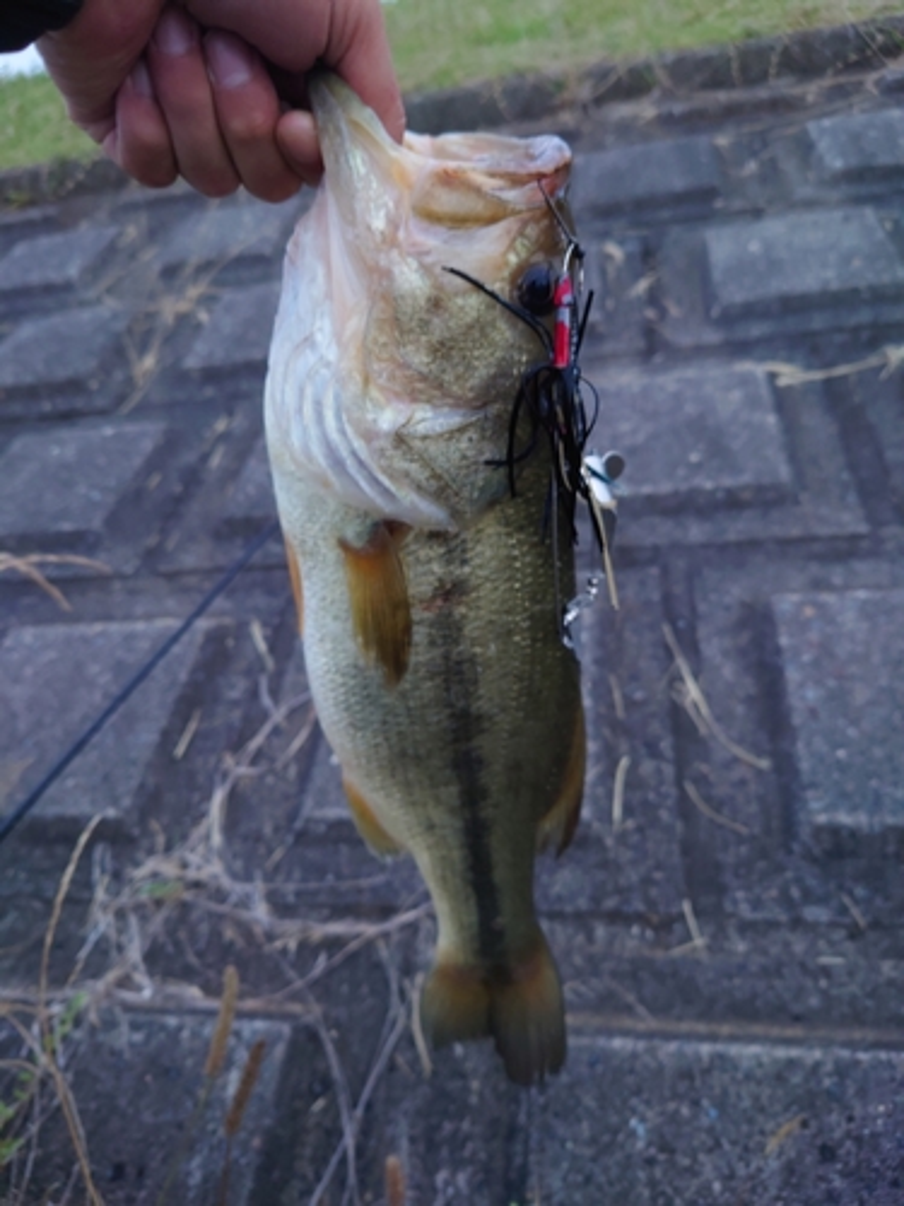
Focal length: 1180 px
the fishing lure depth (from camera) (mm) ... 375
depth gap point (529, 966) vs point (307, 252) (mm) ... 70
camera depth of point (430, 666) (mm) ... 414
the fishing lure at (562, 406) ↔ point (321, 512) distance (mm) ... 91
lens-to-point (321, 512) distance (mm) ... 405
